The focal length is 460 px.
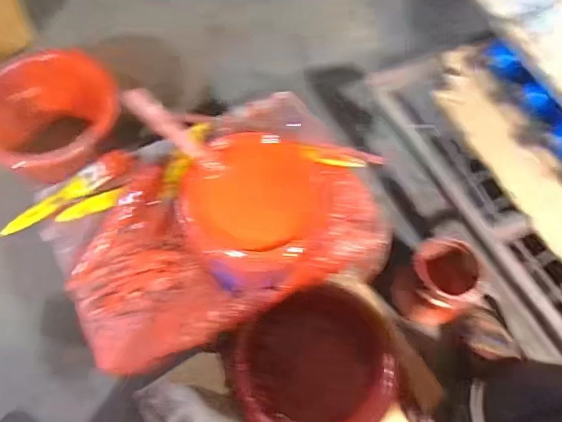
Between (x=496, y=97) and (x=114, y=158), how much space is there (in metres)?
0.606

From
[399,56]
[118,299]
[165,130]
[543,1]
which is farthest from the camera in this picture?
[399,56]

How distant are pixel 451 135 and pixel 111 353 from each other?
0.583 metres

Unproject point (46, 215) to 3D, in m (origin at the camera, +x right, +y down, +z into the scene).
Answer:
(-0.290, 0.006, 0.552)

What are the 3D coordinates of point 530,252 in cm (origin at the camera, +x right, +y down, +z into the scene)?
(35.7, 6.1, 68.7)

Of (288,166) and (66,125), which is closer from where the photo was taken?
(288,166)

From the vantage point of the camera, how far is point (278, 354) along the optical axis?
2.281 ft

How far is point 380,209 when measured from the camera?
802 millimetres

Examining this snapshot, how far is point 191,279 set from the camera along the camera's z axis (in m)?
0.536

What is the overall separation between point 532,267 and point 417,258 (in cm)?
16.7

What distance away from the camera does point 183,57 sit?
92.4 centimetres

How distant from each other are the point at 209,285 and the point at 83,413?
0.287 meters

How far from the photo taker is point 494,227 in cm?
70.6

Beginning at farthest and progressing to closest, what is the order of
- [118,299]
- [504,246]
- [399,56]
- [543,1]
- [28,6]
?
[399,56] > [28,6] > [543,1] > [504,246] > [118,299]

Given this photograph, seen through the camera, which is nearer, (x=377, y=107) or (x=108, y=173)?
(x=108, y=173)

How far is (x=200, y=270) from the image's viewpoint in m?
0.536

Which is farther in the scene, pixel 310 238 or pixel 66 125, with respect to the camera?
pixel 66 125

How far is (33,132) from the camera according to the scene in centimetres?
70.1

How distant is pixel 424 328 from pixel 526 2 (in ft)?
1.703

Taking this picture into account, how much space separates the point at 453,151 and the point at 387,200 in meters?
0.134

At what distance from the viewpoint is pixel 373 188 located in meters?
0.810

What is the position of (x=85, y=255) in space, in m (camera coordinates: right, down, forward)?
(-0.232, 0.053, 0.531)

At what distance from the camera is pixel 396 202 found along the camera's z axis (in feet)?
2.703
